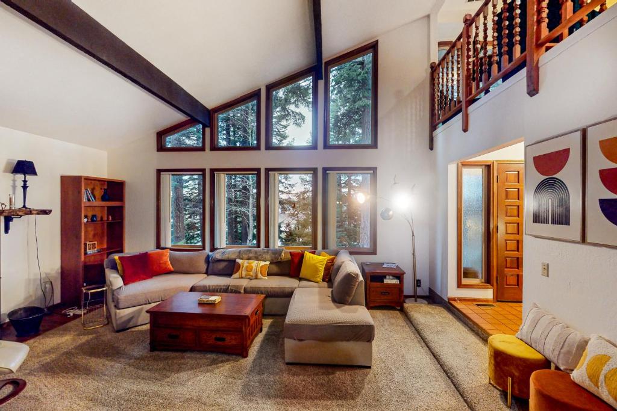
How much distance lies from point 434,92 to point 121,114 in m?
4.73

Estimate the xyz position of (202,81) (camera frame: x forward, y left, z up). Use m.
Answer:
(3.90, 1.50, 1.76)

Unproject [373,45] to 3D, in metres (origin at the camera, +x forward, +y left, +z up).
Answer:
(4.64, -1.11, 2.71)

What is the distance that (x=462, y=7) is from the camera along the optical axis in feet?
14.8

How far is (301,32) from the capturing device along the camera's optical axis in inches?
150

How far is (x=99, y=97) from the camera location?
3.34 metres

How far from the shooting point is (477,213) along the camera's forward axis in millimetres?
3928

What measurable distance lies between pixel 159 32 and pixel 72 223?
3.09 m

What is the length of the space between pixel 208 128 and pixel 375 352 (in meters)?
4.29

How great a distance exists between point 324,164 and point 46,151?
403 cm

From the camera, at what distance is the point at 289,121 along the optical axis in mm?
4824

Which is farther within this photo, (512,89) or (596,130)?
(512,89)

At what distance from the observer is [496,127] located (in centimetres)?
268

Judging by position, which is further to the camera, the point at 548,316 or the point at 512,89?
the point at 512,89

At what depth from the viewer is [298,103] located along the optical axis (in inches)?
190

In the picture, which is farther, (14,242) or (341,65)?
(341,65)

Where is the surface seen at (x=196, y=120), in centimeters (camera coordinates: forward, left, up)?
(436, 177, 136)

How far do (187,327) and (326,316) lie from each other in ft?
4.73

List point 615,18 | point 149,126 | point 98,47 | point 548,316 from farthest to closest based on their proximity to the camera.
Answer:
point 149,126 > point 98,47 > point 548,316 > point 615,18

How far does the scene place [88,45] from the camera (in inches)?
91.0

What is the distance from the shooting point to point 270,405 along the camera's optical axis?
6.81 feet

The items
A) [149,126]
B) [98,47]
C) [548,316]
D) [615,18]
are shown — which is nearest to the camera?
[615,18]

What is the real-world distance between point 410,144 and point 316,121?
5.32ft
